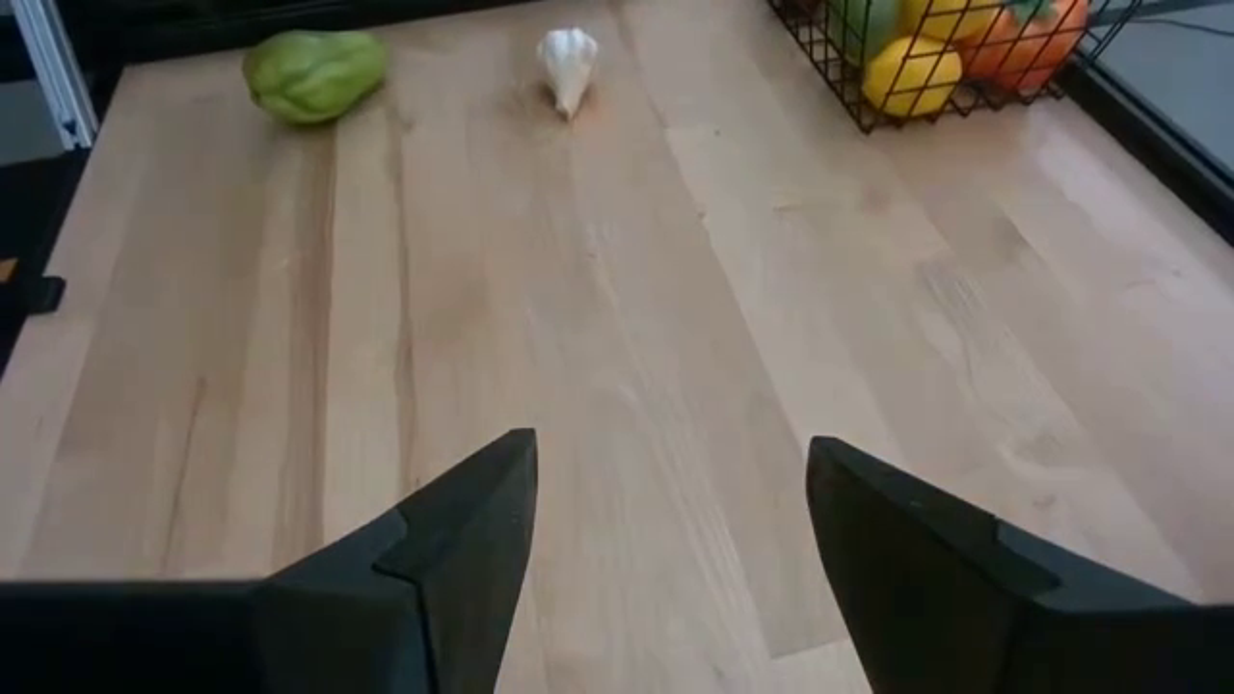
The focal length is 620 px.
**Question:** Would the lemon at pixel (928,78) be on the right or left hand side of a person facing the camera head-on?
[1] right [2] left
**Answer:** 2

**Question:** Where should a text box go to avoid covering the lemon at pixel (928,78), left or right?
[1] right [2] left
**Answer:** 2

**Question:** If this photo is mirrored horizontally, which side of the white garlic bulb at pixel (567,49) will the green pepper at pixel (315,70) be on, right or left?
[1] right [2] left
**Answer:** 1

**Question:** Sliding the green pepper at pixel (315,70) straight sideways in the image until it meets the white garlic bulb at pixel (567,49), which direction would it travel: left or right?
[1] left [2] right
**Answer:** 2

